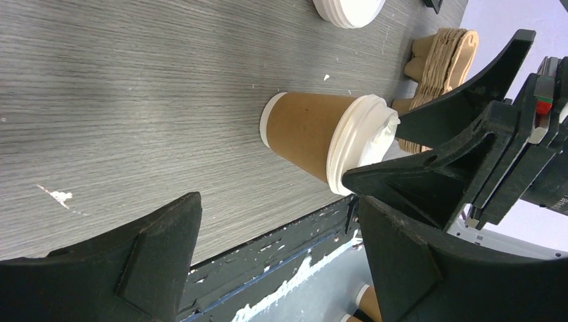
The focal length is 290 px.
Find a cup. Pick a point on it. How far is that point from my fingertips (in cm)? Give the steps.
Where the fingertips would meet: pixel (279, 197), depth ~ 14.9 cm
Cup: pixel (330, 132), depth ~ 22.3 cm
Forward = object depth - fingertip depth = 22.3 - 14.9 = 7.4 cm
Right of the fingertips ~ 3.8 cm
Down from the fingertips ~ -4.1 cm
Total distance = sqrt(forward**2 + right**2 + down**2) = sqrt(7.4**2 + 3.8**2 + (-4.1)**2) = 9.3 cm
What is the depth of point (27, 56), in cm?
14.5
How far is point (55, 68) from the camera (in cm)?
15.5
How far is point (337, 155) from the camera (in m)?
0.222
